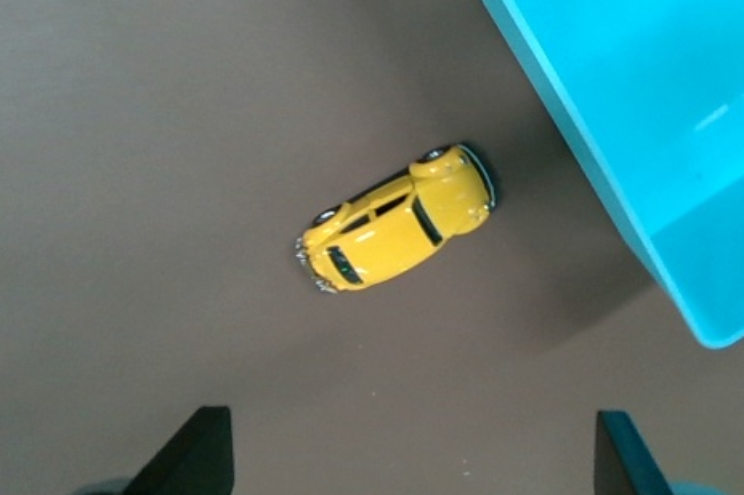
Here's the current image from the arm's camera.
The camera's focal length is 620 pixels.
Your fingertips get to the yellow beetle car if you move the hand 38 mm left, 19 mm up and 168 mm forward.
